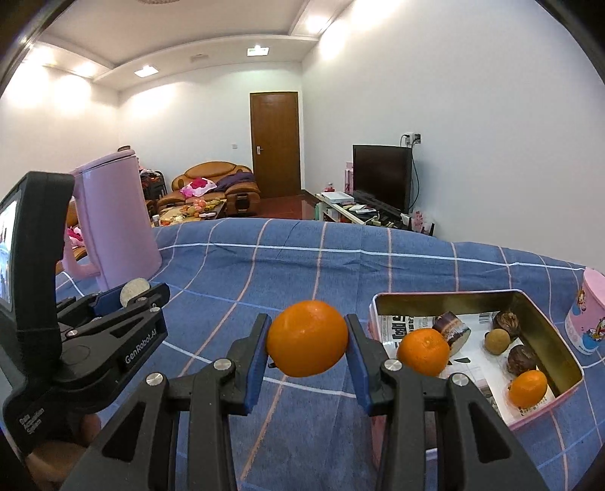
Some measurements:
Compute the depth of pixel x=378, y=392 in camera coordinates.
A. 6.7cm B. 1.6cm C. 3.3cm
A
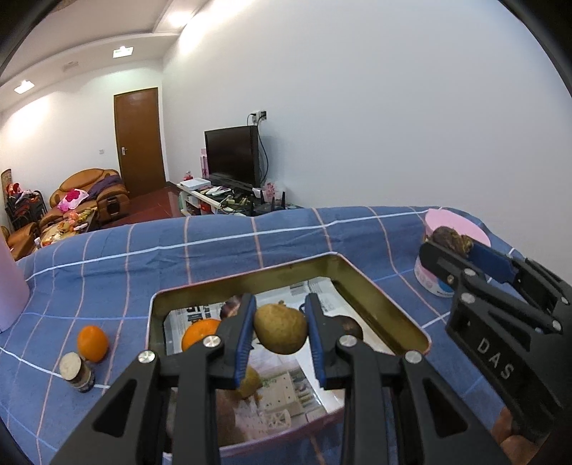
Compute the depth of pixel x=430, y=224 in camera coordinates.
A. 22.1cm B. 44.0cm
A
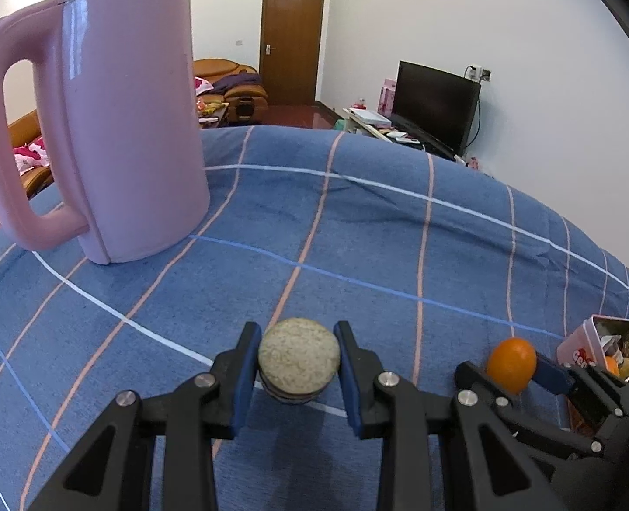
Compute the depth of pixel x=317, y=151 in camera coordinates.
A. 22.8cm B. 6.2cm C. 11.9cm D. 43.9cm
A
